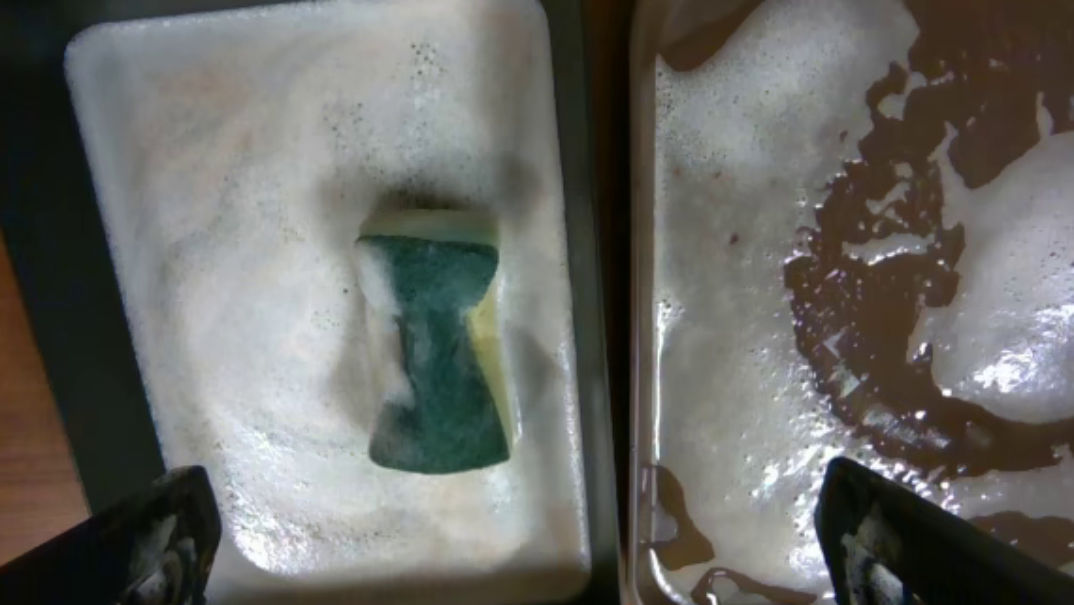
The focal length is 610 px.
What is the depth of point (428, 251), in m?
0.20
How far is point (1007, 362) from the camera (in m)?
0.25
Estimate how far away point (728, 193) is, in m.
0.23
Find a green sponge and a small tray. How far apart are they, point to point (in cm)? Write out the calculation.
Green sponge: at (426, 249), depth ≈ 20.3 cm
Small tray: at (23, 16), depth ≈ 19.2 cm
Offset in the image plane ≈ 14.7 cm
Depth offset = 20.3 - 19.2 = 1.1 cm
Total distance = √(offset in the image plane² + depth offset²) = √(14.7² + 1.1²) = 14.7 cm
